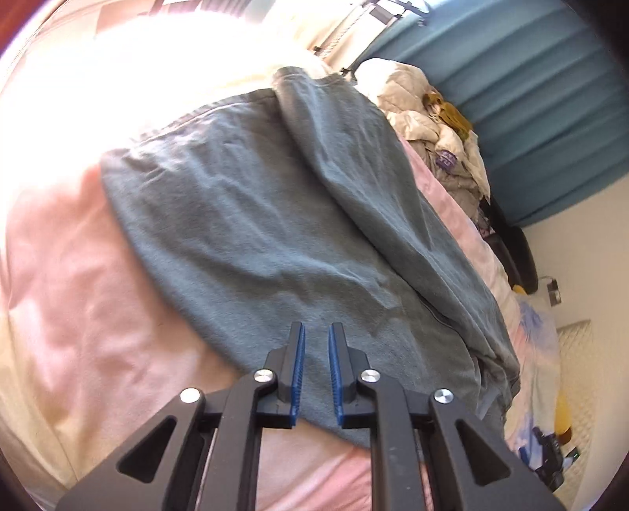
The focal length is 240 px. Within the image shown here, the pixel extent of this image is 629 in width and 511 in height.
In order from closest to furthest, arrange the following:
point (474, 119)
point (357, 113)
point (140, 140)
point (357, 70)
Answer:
point (140, 140)
point (357, 113)
point (357, 70)
point (474, 119)

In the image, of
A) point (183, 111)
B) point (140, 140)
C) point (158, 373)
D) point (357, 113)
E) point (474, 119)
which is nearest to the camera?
point (158, 373)

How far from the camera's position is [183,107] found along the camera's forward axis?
0.583 feet

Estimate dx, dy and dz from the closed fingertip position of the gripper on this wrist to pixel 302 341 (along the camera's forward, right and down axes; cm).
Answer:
(-2.8, -0.5, -0.3)

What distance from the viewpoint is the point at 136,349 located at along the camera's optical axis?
0.12 m

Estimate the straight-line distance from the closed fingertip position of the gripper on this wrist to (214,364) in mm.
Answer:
75

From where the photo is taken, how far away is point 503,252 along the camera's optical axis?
915mm

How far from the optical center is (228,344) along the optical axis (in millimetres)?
152

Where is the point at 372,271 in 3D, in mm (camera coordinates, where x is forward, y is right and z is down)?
(267, 66, 4)

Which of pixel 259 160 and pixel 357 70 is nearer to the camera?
pixel 259 160

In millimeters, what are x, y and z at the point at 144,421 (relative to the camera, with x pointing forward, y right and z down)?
(102, -108, 98)

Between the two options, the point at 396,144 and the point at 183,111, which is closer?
the point at 183,111

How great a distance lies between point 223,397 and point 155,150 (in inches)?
7.45

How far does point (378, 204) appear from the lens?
12.98 inches

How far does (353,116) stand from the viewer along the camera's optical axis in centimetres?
31.4

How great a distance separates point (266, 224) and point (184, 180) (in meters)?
0.08

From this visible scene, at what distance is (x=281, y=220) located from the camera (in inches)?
8.56

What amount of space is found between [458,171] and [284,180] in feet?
3.24

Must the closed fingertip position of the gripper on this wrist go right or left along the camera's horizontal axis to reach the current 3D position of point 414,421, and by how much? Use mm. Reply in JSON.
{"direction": "right", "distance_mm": 33}

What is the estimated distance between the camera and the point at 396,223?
0.34 metres

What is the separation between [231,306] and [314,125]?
21.8 centimetres

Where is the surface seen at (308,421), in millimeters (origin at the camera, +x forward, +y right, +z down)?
(167, -4, 123)

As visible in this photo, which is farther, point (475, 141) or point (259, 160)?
point (475, 141)

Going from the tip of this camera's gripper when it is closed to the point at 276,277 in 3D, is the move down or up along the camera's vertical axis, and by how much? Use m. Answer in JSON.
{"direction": "up", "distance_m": 0.028}

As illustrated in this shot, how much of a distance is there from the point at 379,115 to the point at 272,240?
0.31m

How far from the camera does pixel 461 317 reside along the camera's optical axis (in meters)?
0.32

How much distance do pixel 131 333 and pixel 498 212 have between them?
80.18 inches
